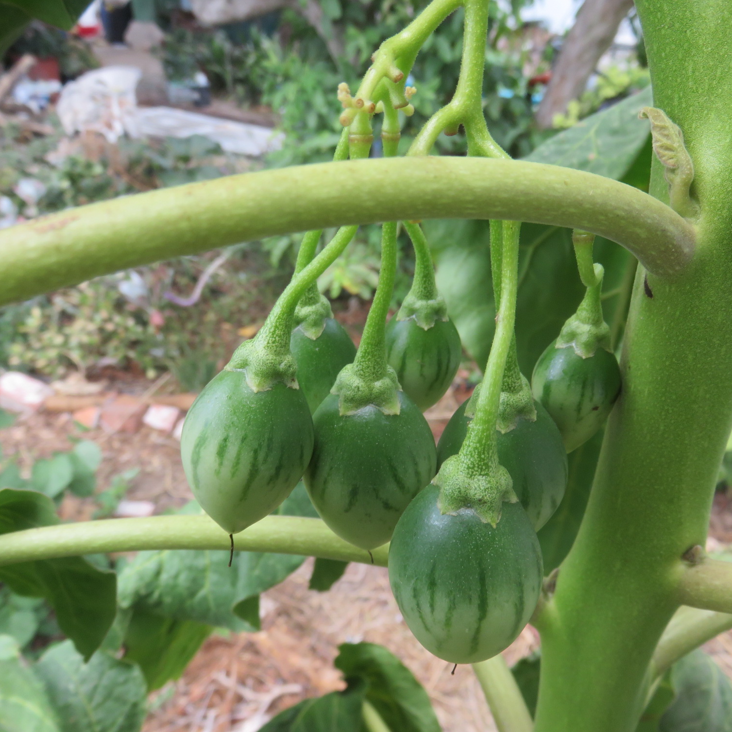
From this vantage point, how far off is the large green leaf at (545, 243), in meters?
0.394 meters from the camera.
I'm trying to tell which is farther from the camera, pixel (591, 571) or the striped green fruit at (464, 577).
Pixel (591, 571), by depth.
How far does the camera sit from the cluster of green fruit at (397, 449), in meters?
That's 0.266 meters.
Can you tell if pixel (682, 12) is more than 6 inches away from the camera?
Yes
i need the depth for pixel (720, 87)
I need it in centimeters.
Estimated at 24.5 centimeters.
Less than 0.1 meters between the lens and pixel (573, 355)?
No
